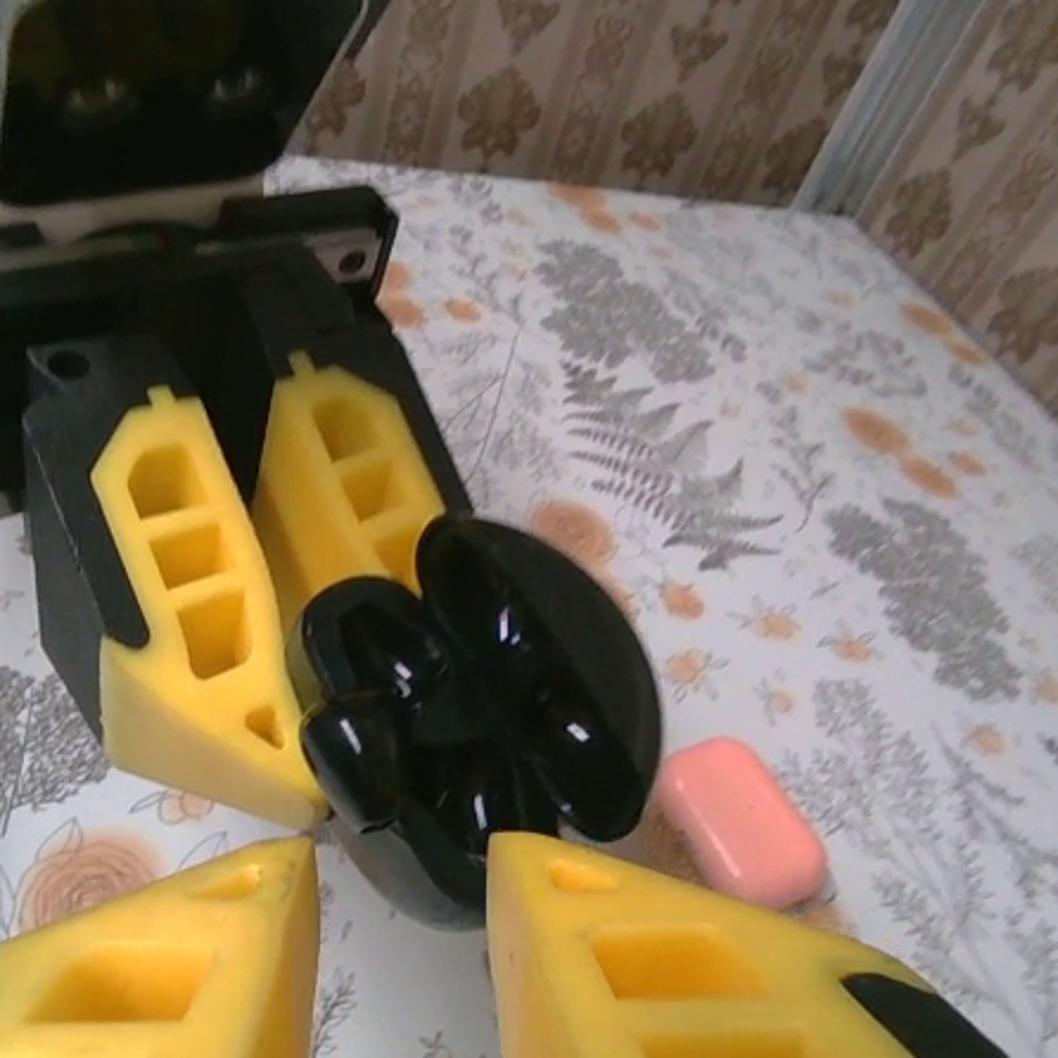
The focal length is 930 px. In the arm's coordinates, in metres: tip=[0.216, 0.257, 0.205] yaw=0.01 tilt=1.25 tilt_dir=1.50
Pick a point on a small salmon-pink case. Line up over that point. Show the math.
Small salmon-pink case: at (757, 852)
Where the gripper would land: below the image
Error right in the image ≈ 0.161 m
Error up in the image ≈ 0.099 m
Image right, in the arm's axes = (cos(yaw), sin(yaw)) = (cos(0.01), sin(0.01)) = (1.000, 0.010)
Image up, in the arm's axes = (-sin(yaw), cos(yaw)) = (-0.010, 1.000)
Move = error right × image right + error up × image up = 0.161 × (1.000, 0.010) + 0.099 × (-0.010, 1.000) = (0.160, 0.101) m
New position = tip + move = (0.216, 0.257) + (0.160, 0.101) = (0.376, 0.358) m
Distance to move = √(0.160² + 0.101²) = 0.189 m
Lined up before the move (within 0.02 m)? 0.189 ≥ 0.02, so no
